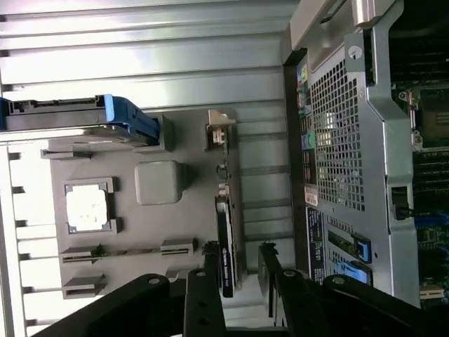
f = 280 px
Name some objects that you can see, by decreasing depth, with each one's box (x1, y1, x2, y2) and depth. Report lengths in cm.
- gray plastic board: [51, 110, 224, 293]; 32.4 cm
- green circuit board: [417, 225, 449, 308]; 31.8 cm
- silver metal computer case: [282, 0, 420, 306]; 19.2 cm

